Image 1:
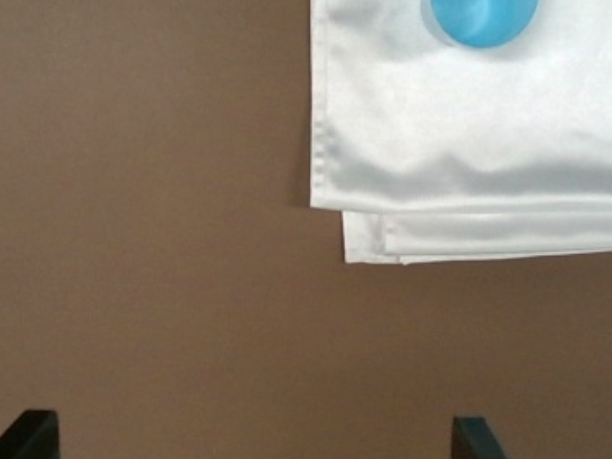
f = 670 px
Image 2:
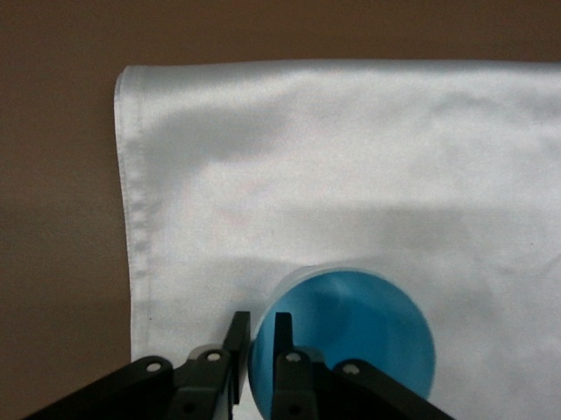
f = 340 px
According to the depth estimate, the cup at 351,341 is 206 mm from the camera.
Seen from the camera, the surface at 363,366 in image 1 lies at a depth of 577 mm.
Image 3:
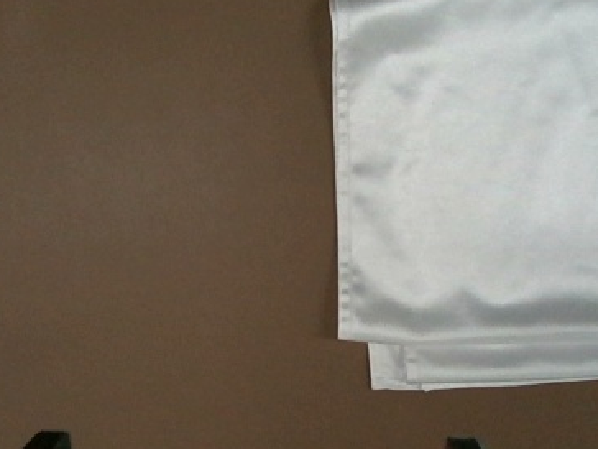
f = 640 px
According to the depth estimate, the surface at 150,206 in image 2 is 205 mm from the camera.
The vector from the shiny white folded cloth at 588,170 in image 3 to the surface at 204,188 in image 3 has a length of 342 mm.
